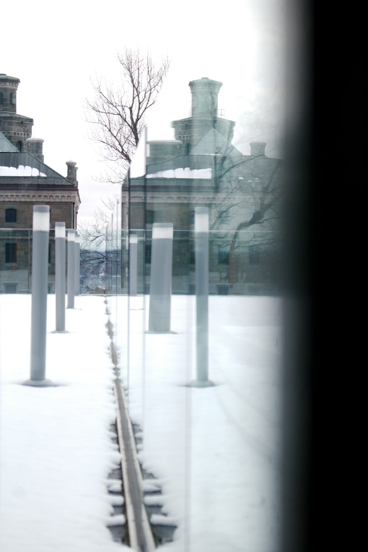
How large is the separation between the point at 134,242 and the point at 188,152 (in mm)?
1825

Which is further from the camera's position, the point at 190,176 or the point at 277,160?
the point at 190,176

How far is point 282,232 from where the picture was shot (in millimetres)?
676

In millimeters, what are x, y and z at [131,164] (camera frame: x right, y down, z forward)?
(-305, -644, 3656)

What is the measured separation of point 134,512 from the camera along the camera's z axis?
7.32 ft

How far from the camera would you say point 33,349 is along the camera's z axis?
464 centimetres

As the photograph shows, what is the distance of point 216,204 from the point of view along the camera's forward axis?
1018 millimetres

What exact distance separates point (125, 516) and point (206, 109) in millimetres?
1653

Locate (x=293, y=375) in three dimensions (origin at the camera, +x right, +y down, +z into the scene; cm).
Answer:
(11, 10, 62)

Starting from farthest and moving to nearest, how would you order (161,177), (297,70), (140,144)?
1. (140,144)
2. (161,177)
3. (297,70)

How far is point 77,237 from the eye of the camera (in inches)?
556

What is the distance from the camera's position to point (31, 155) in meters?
36.0

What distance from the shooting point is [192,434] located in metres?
1.11

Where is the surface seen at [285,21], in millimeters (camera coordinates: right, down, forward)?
(108, -271, 674)

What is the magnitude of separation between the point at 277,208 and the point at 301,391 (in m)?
0.21

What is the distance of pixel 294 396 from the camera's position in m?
0.62

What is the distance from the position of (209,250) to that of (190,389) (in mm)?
268

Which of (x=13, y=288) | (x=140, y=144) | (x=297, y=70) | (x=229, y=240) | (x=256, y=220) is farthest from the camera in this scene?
(x=13, y=288)

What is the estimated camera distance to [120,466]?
2846 mm

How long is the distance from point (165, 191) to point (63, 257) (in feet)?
17.4

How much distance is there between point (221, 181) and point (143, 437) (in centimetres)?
151

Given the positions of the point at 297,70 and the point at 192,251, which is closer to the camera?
the point at 297,70

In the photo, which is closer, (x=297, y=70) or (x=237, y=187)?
(x=297, y=70)
